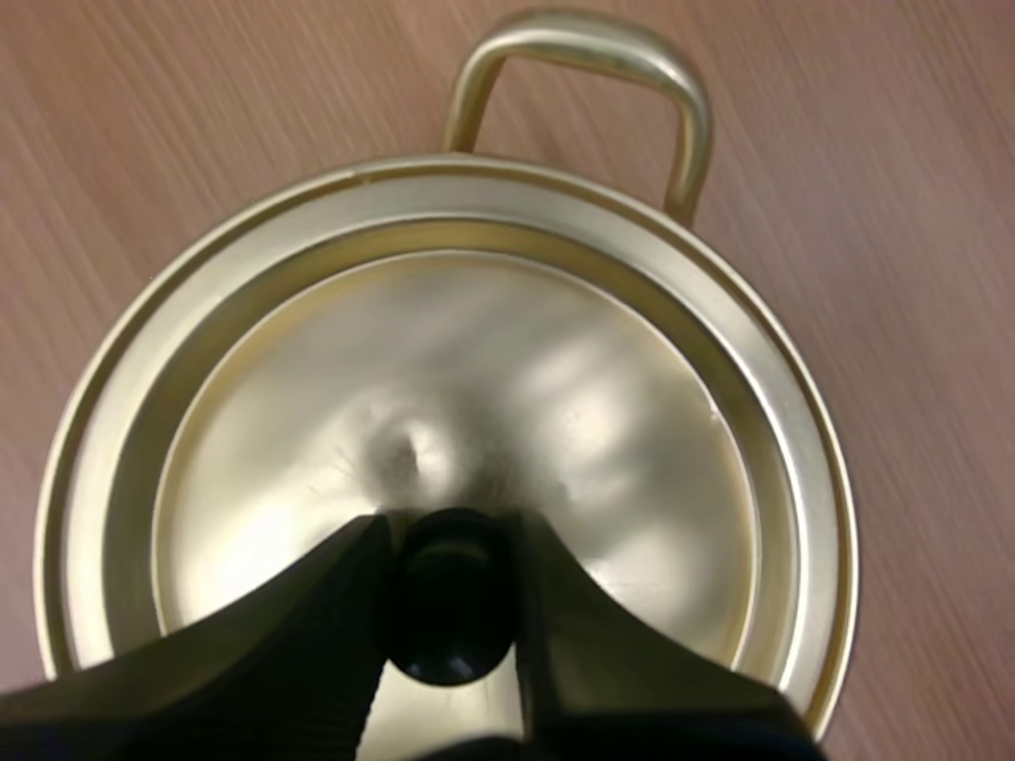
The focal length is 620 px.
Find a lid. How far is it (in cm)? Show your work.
Pixel: (449, 328)
Endpoints: (116, 328), (810, 381)
Span in pixels = sqrt((810 - 116)^2 + (381 - 328)^2) = 696 px
True span ≈ 15.0 cm
Depth = focal length * true span / span in pixels = 620 * 15.0 / 696 = 13.4 cm
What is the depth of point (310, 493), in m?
0.141
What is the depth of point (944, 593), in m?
0.204
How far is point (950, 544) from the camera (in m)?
0.204
